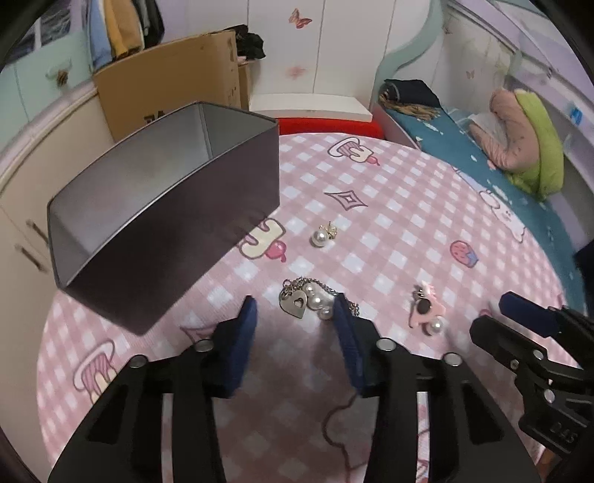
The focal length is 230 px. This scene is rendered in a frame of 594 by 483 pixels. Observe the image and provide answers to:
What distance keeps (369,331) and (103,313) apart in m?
0.122

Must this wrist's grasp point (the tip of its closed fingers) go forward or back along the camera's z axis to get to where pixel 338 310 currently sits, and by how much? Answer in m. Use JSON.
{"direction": "back", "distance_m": 0.021}

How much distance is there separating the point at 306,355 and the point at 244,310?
4.3cm

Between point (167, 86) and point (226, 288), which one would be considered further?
point (167, 86)

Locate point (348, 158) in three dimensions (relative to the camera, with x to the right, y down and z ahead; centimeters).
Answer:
(5.5, -8.9, 21.4)

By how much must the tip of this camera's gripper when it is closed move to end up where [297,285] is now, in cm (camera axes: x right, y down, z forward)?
(0.3, -1.2, 0.6)

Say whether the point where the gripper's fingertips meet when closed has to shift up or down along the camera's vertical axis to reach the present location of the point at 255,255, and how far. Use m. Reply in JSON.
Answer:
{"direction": "up", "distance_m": 0.030}

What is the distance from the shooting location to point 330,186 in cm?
18.8

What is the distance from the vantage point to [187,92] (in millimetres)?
513

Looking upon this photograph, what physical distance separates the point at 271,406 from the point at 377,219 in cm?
14.7

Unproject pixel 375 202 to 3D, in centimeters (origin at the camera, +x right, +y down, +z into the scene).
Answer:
(6.8, -3.7, 18.0)

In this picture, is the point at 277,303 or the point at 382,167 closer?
the point at 277,303

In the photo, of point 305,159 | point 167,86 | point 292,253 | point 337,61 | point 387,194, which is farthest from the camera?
point 337,61

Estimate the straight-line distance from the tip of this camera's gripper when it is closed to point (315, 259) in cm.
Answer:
3.5

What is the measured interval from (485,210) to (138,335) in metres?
0.335

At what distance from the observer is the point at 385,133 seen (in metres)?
1.103

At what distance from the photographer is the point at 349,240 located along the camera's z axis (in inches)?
6.18

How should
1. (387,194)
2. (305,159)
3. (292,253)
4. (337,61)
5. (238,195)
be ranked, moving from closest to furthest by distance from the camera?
(238,195)
(292,253)
(387,194)
(305,159)
(337,61)

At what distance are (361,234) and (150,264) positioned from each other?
135mm

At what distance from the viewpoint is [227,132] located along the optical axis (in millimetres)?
155

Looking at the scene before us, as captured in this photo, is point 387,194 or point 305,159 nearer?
point 387,194

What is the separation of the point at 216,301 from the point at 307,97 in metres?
1.339

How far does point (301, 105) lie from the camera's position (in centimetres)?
102.4

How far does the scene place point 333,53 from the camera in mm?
948

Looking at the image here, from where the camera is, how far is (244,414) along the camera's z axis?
0.093m

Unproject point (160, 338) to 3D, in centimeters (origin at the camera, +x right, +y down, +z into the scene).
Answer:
(-7.8, 5.4, 11.2)

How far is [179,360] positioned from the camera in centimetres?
6.6
